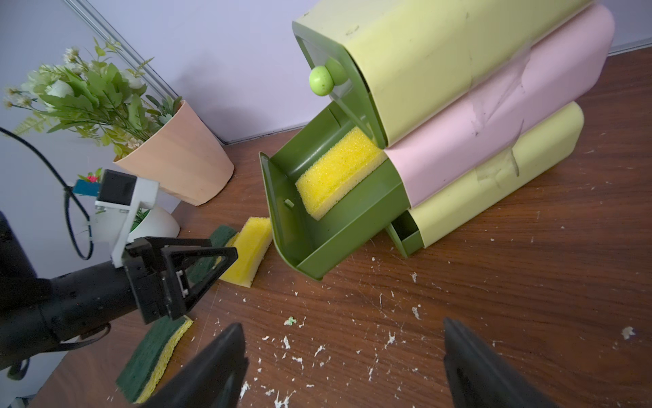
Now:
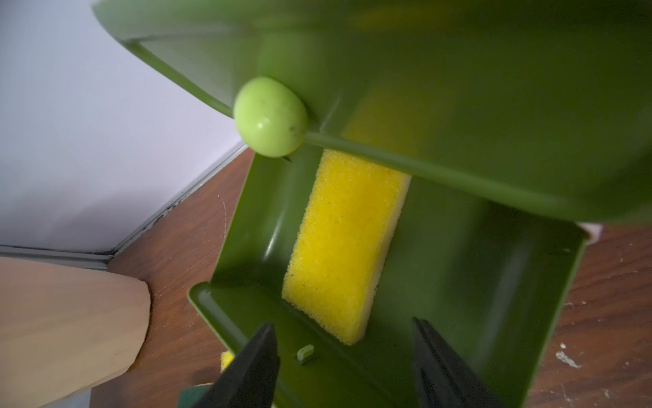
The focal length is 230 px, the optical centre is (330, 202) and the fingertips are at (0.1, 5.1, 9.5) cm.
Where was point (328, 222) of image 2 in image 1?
[335, 158]
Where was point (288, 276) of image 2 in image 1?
[303, 175]
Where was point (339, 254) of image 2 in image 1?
[329, 174]
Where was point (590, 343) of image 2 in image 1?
[433, 311]
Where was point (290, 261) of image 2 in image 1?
[308, 169]
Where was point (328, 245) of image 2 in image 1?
[328, 168]
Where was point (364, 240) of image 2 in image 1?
[344, 171]
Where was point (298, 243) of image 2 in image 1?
[316, 162]
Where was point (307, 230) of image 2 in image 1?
[324, 158]
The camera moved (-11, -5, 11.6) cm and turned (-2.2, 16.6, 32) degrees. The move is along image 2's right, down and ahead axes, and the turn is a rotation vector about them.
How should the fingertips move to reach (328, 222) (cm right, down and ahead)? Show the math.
Match in image 1: (335, 158)
Lens distortion: small
With the camera's turn undone = (335, 158) rotated by (2.2, -16.6, -32) degrees = (242, 170)
Shift in x = 242 − 328 = -86 px
Pixels from centre = 242 − 330 = -88 px
Depth = (focal length × move right − pixels from centre × move ahead) / shift = (230 × (-11) − (-88) × 11.6) / (-86) = (-2530 − (-1020.8)) / (-86) = -1509.2 / (-86) = 17.5 cm
Right of the camera = (x − centre x) × depth / focal length = (328 − 330) × 17.5 / 230 = -0.2 cm
Down from the camera = (y − centre y) × depth / focal length = (222 − 202) × 17.5 / 230 = 1.5 cm
From the fingertips = (right, down, depth) − fingertips = (-0.2, 1.5, 17.5) − (0.1, 5.1, 9.5) = (-0.3, -3.6, 8.0) cm
Would closing now pinch that exact spot? no
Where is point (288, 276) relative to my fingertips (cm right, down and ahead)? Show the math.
Match in image 1: (303, 175)
Lens distortion: small, but non-square pixels can throw off triangulation
Depth by eye ≈ 18.7 cm
Right of the camera ≈ -3.5 cm
Down from the camera ≈ 5.6 cm
From the fingertips = (right, down, depth) − fingertips = (-3.5, 5.6, 18.7) − (0.1, 5.1, 9.5) = (-3.6, 0.5, 9.2) cm
Would closing now pinch that exact spot? no
